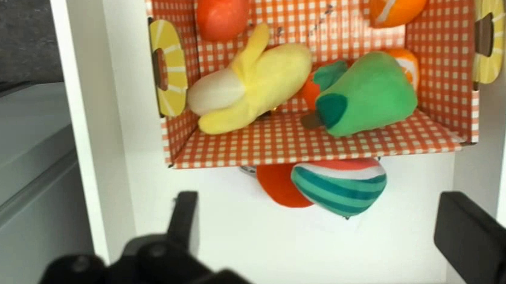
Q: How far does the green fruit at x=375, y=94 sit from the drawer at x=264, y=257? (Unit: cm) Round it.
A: 26 centimetres.
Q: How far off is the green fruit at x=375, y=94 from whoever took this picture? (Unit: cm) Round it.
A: 36 centimetres.
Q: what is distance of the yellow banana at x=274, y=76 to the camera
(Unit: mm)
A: 409 millimetres.
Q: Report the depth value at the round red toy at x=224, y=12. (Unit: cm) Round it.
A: 41 centimetres.
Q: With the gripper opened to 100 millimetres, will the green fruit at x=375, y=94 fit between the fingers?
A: Yes.
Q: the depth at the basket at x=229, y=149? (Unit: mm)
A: 403 millimetres.
